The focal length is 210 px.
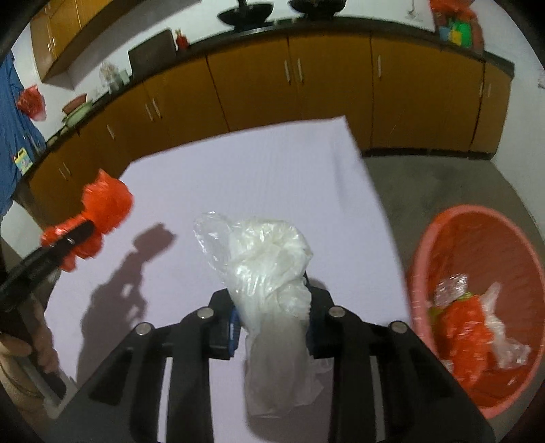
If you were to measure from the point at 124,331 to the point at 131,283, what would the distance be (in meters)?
0.067

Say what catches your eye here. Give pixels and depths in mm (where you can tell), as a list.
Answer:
- clear plastic bag [269, 273]
- grey floor [426, 184]: 875 mm
- orange basin [477, 222]

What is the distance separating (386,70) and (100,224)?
1.137 metres

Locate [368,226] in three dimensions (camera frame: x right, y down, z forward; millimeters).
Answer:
(99, 4, 198)

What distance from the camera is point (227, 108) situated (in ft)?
3.033

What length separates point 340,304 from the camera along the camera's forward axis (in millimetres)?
161

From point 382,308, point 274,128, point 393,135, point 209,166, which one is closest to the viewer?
point 382,308

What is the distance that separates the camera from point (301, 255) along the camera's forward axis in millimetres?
98

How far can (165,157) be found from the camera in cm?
45.1

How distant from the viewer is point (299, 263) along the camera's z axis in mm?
95

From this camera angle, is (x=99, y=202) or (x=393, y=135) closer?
(x=99, y=202)

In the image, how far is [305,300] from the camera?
83 millimetres

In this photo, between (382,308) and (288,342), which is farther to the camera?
(382,308)

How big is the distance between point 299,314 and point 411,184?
1113 millimetres

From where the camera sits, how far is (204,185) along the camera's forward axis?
12.76 inches

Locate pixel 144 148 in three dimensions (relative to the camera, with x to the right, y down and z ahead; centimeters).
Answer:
(-81.0, -47.5, 109.7)

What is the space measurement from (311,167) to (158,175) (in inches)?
12.60

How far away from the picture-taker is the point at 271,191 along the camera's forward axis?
27.8 centimetres
